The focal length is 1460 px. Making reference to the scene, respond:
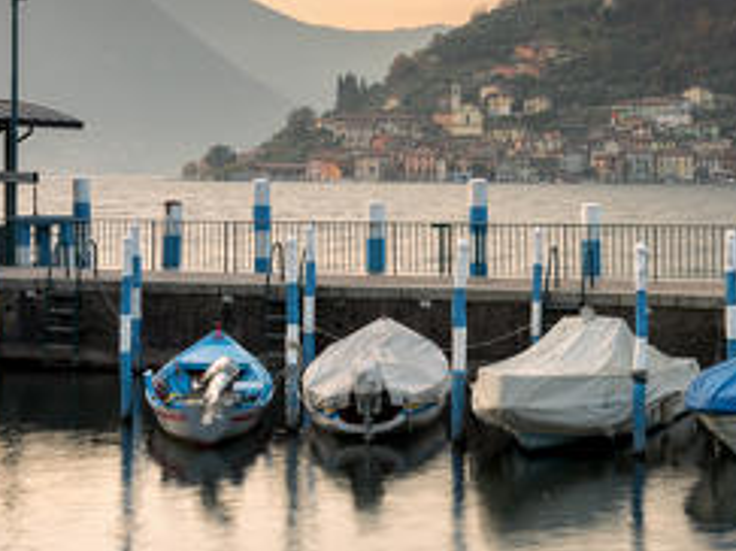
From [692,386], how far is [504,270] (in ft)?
177

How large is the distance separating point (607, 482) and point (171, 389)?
9.73 metres

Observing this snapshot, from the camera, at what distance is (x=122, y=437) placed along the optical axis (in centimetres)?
3063

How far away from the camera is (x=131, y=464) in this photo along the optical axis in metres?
28.1

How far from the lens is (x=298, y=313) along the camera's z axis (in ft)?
106

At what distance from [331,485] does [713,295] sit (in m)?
10.4

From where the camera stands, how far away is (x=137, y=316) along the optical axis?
32207 mm

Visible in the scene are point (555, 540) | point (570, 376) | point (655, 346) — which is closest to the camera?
point (555, 540)

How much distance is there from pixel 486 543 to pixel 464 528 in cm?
98

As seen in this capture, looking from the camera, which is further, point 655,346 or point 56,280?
point 56,280

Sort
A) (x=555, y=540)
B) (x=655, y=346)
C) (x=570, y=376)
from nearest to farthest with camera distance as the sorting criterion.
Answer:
(x=555, y=540) < (x=570, y=376) < (x=655, y=346)

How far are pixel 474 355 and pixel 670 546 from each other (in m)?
12.7

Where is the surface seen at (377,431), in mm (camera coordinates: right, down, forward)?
(207, 3002, 28558)

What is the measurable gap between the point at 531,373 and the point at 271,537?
6511mm

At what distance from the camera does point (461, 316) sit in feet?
89.6

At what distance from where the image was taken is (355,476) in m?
26.5

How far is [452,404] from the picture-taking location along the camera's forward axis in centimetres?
2824

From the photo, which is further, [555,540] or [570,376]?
[570,376]

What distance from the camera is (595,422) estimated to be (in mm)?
26801

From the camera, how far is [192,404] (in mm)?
29193

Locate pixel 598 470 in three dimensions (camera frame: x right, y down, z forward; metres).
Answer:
(4.12, 3.52, 26.05)

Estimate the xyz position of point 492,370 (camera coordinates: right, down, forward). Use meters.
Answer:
(2.32, 1.79, 27.28)
